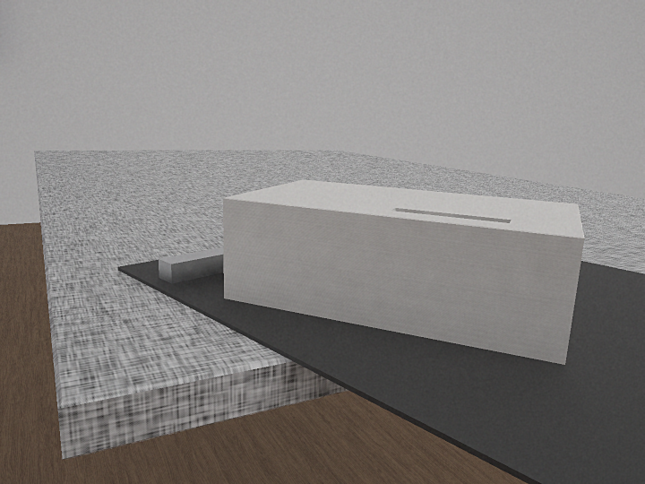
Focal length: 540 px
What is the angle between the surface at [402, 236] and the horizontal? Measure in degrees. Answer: 90
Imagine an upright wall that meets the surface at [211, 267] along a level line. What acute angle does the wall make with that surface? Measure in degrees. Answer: 0
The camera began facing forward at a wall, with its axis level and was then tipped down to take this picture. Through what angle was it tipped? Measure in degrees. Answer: 14
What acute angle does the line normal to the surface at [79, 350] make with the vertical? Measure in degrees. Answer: 0
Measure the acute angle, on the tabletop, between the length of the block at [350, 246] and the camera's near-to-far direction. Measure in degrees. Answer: 67
